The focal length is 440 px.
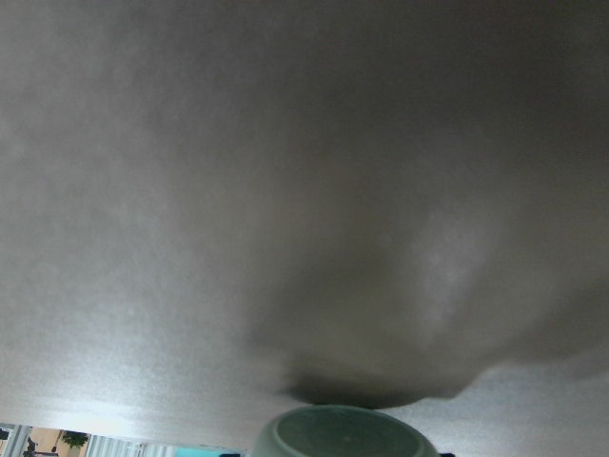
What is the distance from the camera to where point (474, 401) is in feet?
0.39

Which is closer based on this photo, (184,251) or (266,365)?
(184,251)

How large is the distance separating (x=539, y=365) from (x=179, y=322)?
7.2cm

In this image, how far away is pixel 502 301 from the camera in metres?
0.07

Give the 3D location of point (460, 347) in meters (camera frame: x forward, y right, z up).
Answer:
(0.084, 0.029, -0.022)

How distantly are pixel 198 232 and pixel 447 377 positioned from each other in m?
0.07

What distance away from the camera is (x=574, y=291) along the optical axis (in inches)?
2.35

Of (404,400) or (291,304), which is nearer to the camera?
(291,304)

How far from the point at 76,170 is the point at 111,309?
46mm

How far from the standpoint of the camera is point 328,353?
9.7 cm

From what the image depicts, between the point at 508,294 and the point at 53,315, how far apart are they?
3.51 inches

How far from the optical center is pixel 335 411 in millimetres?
139

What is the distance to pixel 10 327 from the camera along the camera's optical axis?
106 mm

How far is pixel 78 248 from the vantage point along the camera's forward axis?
0.214ft

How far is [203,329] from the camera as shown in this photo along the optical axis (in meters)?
0.09

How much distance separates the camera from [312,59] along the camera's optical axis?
0.03 m

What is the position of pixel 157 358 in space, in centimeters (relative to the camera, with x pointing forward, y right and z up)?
(11.9, -3.9, -3.4)

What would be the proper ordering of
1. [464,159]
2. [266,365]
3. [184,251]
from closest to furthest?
[464,159], [184,251], [266,365]

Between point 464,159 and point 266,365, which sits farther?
point 266,365

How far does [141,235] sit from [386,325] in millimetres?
44

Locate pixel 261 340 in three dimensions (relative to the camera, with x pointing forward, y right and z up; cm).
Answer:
(9.4, -0.9, -2.3)

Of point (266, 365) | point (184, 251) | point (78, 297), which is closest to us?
point (184, 251)

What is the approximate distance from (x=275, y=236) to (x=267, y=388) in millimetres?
96
